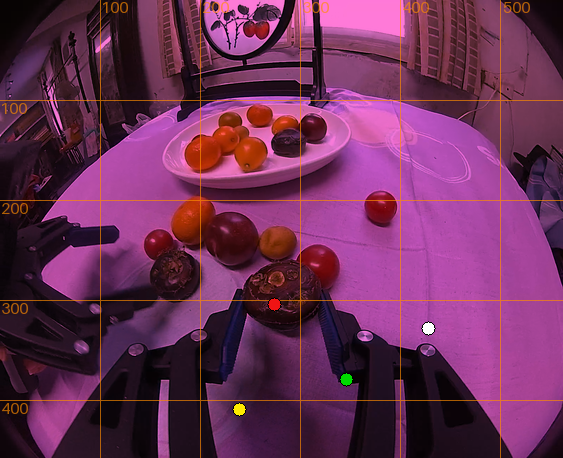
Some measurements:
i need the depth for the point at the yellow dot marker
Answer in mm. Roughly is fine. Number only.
100
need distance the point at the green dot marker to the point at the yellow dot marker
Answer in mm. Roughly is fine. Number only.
81
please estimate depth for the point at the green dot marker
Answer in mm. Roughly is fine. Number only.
63
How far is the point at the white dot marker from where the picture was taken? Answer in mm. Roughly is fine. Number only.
119
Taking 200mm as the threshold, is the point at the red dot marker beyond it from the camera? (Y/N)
N
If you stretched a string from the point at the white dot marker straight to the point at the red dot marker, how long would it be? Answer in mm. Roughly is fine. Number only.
113
